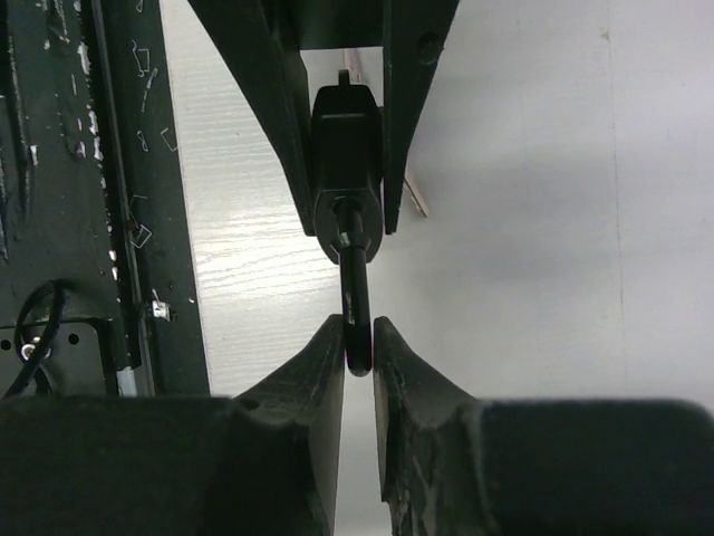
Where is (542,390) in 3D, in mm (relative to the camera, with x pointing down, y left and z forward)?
(67, -103, 247)

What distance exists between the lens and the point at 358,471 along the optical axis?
0.255m

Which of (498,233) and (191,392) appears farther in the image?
(191,392)

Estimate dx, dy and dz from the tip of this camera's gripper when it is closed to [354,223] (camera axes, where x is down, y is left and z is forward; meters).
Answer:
(-0.035, 0.002, 0.001)

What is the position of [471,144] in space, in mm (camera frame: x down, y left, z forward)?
(-70, -60, 236)

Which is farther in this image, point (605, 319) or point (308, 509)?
point (605, 319)

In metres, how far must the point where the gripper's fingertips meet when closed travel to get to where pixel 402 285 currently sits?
0.099

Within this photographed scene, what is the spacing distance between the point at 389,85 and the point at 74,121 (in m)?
0.202

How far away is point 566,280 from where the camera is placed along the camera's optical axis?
24.1cm

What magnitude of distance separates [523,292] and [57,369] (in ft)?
0.879

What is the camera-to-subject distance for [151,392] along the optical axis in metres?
0.268

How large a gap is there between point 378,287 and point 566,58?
0.519 feet

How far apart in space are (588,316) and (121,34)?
311 millimetres

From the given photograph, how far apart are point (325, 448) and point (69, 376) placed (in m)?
0.232

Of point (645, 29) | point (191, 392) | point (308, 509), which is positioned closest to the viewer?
point (308, 509)

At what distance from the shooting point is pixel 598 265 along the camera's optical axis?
239mm

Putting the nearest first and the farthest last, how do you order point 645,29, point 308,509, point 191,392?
point 308,509 < point 645,29 < point 191,392

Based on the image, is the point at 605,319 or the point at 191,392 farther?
the point at 191,392

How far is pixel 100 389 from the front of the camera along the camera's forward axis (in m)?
0.248

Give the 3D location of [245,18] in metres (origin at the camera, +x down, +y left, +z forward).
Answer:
(-0.068, 0.031, 0.116)

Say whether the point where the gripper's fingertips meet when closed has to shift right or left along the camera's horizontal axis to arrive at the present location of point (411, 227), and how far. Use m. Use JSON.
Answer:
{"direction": "right", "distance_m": 0.028}

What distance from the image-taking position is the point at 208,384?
271 mm

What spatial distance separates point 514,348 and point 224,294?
0.167 meters

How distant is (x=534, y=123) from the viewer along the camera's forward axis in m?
0.234

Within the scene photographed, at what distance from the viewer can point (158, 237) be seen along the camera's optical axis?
26.3 centimetres

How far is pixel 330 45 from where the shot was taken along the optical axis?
0.176 metres

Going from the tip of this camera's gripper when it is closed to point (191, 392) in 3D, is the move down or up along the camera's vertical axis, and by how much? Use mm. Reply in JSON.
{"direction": "down", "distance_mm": 56}
